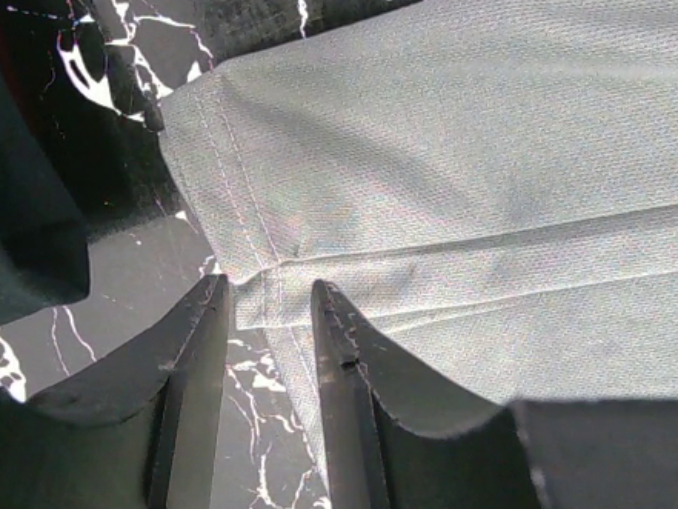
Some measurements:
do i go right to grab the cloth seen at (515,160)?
Yes.
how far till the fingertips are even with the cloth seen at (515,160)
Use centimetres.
4.9 centimetres.
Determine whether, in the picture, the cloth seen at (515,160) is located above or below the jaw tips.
Above.
